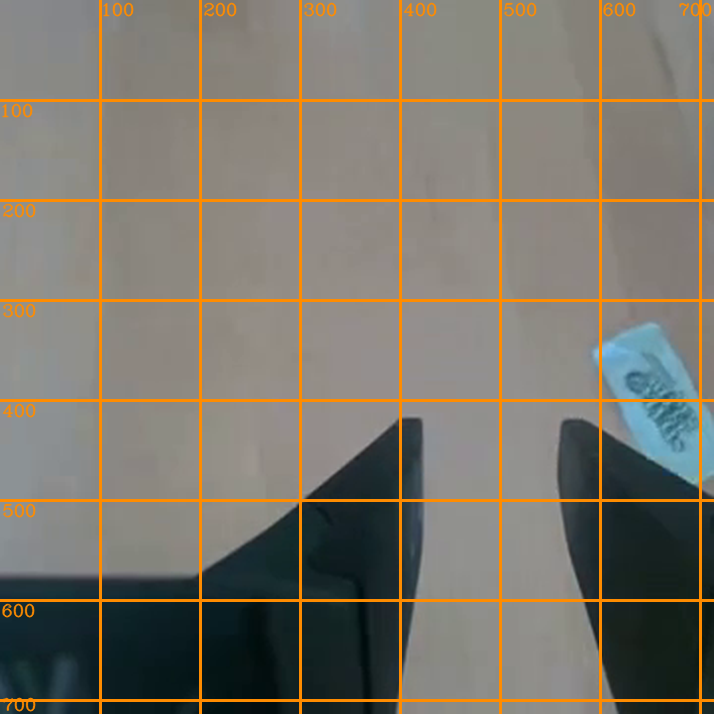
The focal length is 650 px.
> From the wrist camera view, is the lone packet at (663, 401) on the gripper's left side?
No.
